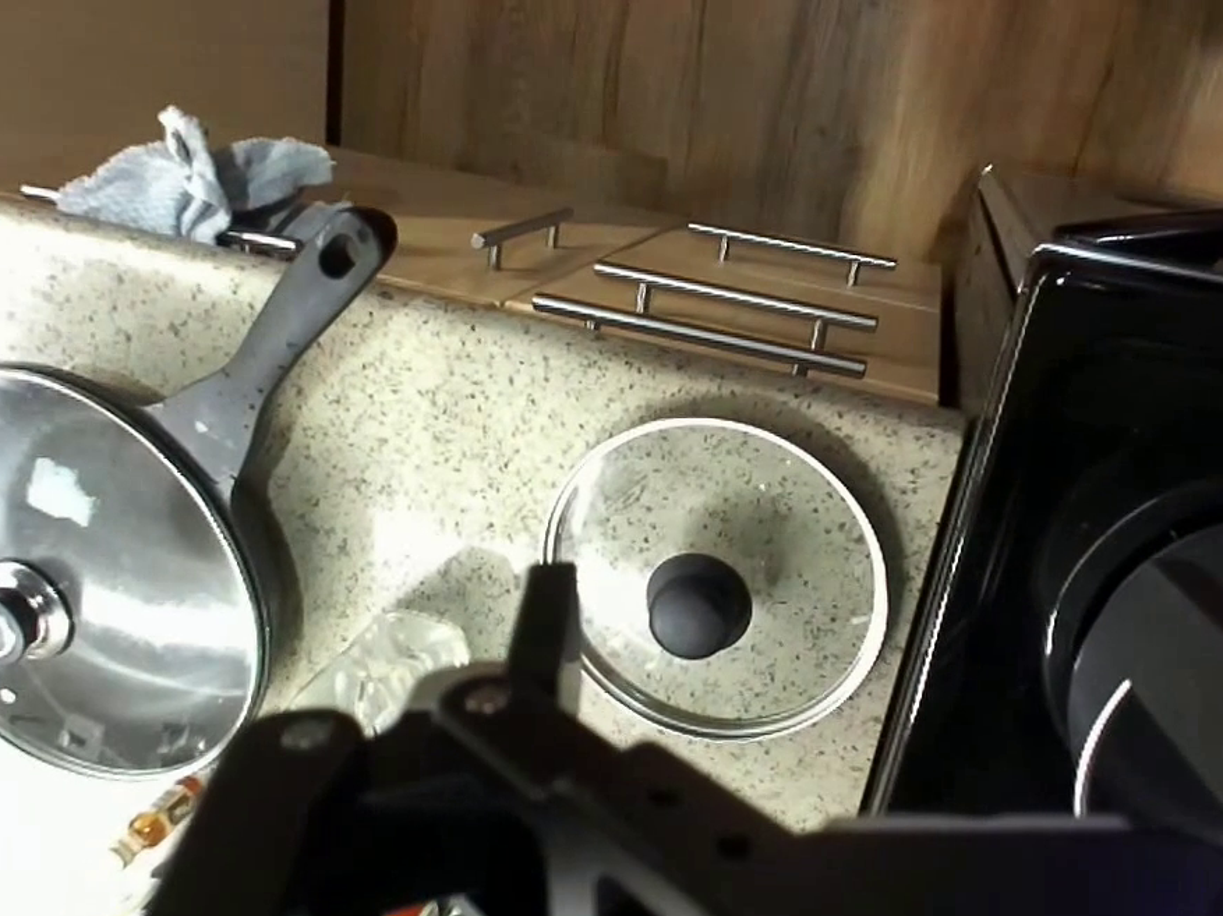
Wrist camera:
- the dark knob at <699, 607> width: 53 mm
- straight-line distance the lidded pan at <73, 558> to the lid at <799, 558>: 403 mm
